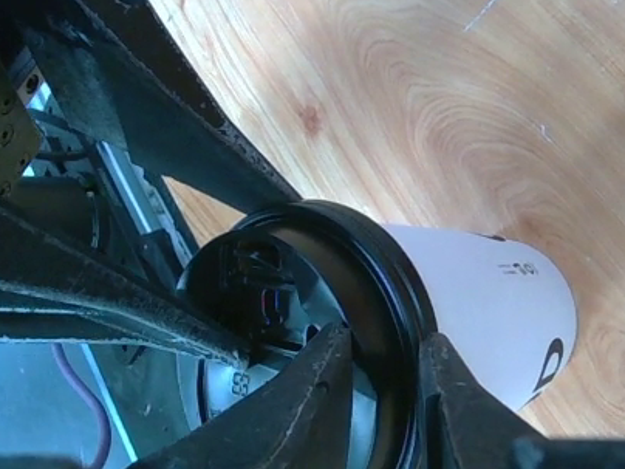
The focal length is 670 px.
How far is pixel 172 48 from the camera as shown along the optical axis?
16.6 cm

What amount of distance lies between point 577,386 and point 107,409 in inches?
14.07

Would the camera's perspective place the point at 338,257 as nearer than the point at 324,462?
No

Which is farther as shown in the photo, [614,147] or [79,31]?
[614,147]

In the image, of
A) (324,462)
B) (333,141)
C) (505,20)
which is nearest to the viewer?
(324,462)

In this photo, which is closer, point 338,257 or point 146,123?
point 338,257

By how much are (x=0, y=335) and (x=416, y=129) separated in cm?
17.4

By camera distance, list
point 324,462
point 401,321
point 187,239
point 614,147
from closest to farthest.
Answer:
point 324,462, point 401,321, point 614,147, point 187,239

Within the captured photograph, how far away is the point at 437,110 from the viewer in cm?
27.2

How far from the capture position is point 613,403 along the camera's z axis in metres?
0.22

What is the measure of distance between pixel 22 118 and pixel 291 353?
92 millimetres

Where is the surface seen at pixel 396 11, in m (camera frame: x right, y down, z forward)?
(0.037, -0.095, 0.286)

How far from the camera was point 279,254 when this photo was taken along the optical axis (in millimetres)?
166

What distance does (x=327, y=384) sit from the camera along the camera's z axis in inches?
4.28

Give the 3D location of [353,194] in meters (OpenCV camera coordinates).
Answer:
(0.020, -0.018, 0.309)

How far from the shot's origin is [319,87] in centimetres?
32.3

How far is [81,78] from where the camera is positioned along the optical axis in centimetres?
17.4

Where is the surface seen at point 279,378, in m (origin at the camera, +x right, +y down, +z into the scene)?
(-0.005, 0.024, 0.111)

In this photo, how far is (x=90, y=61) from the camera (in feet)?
0.54

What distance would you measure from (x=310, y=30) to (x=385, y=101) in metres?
0.06

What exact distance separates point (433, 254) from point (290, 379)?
78 mm

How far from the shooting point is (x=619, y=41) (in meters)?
0.21

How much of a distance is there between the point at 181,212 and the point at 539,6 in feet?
0.82
